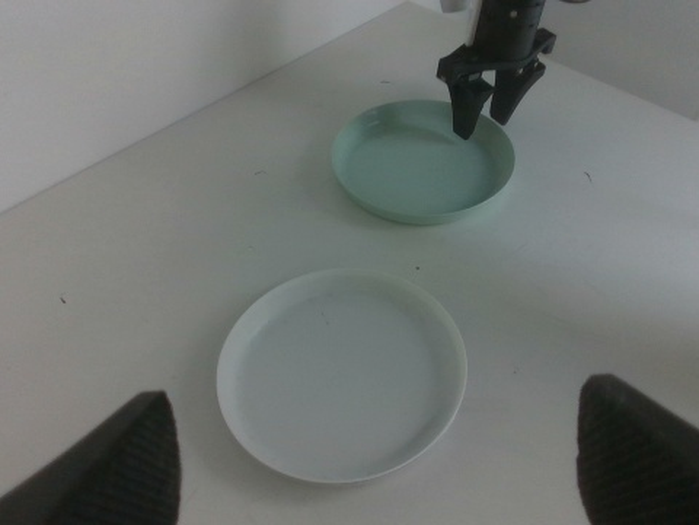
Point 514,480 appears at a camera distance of 453 mm.
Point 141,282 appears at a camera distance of 598 mm.
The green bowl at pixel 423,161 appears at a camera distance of 709 mm.
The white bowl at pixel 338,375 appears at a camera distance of 515 mm.
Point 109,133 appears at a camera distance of 675 mm.
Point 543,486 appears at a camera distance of 448 mm.
